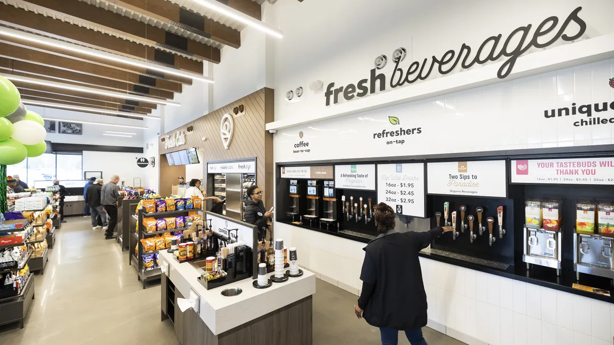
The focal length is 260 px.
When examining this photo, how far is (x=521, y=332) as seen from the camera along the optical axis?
7.77 ft

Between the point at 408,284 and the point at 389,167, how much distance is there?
1.76 m

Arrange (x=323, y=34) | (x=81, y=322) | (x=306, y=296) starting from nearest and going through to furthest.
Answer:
(x=306, y=296) → (x=81, y=322) → (x=323, y=34)

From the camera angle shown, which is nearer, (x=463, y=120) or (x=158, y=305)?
(x=463, y=120)

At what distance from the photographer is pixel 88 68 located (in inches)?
275

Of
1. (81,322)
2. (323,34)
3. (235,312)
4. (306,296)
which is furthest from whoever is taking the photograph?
(323,34)

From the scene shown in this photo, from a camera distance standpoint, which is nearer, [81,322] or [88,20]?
[81,322]

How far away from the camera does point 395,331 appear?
6.68ft

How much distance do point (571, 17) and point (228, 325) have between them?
3.58 metres

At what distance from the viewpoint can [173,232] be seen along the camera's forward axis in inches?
178

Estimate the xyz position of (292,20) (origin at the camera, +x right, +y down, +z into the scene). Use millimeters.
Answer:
(-274, -2857, 4953)

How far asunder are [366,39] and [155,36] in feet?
15.5

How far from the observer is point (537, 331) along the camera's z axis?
89.8 inches

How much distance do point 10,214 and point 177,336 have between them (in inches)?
133

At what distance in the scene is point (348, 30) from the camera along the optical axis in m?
3.93

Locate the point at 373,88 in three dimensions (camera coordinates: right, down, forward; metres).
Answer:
(0.90, -1.14, 3.57)

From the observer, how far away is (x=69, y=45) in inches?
169

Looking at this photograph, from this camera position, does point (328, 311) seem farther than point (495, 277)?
Yes

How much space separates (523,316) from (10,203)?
8.55 metres

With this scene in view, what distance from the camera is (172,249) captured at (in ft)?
10.2

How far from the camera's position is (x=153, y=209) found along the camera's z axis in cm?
428

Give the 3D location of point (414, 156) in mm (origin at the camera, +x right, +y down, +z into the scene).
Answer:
(1274, -188, 3131)

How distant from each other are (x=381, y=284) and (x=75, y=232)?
33.2ft
